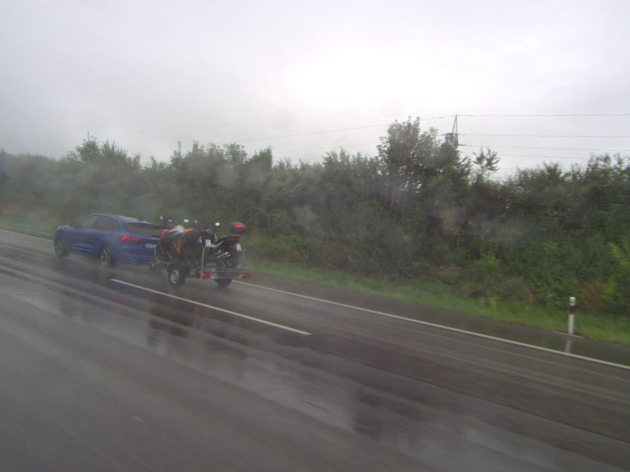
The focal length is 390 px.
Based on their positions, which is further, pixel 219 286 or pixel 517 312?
pixel 517 312

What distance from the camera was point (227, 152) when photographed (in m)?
30.1

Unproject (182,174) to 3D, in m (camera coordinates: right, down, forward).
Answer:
(-10.66, -4.79, 32.10)

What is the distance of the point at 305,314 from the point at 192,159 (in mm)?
27292

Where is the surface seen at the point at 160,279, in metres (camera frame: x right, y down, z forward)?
(-4.13, 1.14, 10.61)

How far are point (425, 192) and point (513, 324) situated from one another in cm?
1110

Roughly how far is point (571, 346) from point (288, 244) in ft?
45.0

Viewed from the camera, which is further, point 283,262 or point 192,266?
point 283,262

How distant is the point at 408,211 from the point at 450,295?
7159 millimetres

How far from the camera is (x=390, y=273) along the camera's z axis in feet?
58.5

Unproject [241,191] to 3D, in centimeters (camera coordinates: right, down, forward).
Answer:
(-509, -296, 2746)

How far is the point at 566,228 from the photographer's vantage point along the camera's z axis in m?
17.4

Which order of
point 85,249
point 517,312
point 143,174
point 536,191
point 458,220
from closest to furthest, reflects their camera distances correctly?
point 85,249 → point 517,312 → point 536,191 → point 458,220 → point 143,174

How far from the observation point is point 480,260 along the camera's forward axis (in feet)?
59.7

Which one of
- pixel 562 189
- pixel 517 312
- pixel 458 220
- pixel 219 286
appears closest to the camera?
pixel 219 286

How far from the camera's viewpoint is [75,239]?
12.8 meters

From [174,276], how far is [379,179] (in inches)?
596

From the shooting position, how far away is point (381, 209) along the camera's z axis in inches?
882

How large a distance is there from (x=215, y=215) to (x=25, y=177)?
31.3m

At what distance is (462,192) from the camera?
19.7 m

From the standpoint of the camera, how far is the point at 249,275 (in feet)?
31.7

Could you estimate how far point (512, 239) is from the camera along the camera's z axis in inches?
659
